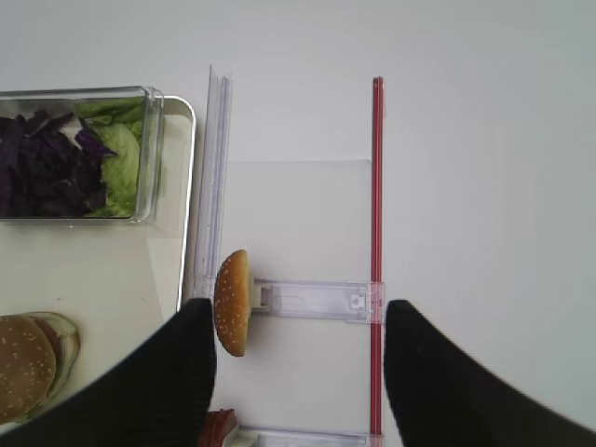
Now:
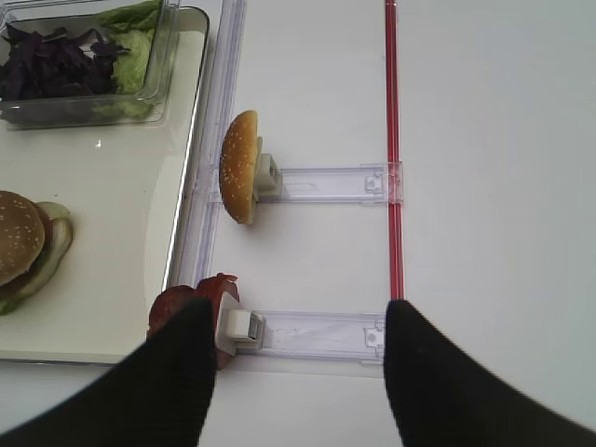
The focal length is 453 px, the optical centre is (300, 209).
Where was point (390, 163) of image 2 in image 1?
[373, 283]
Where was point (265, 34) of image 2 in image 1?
[253, 124]
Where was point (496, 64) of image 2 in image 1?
[480, 174]
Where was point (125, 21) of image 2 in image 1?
[108, 114]
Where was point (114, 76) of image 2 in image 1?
[103, 181]
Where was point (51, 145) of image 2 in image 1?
[47, 243]
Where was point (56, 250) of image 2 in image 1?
[66, 363]
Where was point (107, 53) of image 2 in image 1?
[93, 147]
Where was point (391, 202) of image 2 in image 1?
[373, 322]
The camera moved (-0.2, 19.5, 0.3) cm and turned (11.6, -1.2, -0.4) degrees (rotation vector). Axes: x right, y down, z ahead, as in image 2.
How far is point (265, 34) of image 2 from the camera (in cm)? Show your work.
In image 1: (253, 124)
Lens distortion: small
Corrected for the turn = (253, 124) rotated by (-11.6, 1.2, 0.4) degrees = (264, 216)
Disparity in y = 216 - 34 = 182 px
Pixels from centre = 216 - 209 = 7 px
Depth = (focal length * move down - pixels from centre * move ahead) / disparity = (453 * 19.5 - 7 * 0.3) / 182 = (8833.5 - 2.1) / 182 = 8831.4 / 182 = 48.5 cm
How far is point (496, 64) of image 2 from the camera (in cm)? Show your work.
In image 1: (480, 174)
Lens distortion: small
Corrected for the turn = (480, 174) rotated by (-11.6, 1.2, 0.4) degrees = (492, 267)
Disparity in y = 267 - 64 = 203 px
Pixels from centre = 267 - 209 = 58 px
Depth = (focal length * move down - pixels from centre * move ahead) / disparity = (453 * 19.5 - 58 * 0.3) / 203 = (8833.5 - 17.4) / 203 = 8816.1 / 203 = 43.4 cm
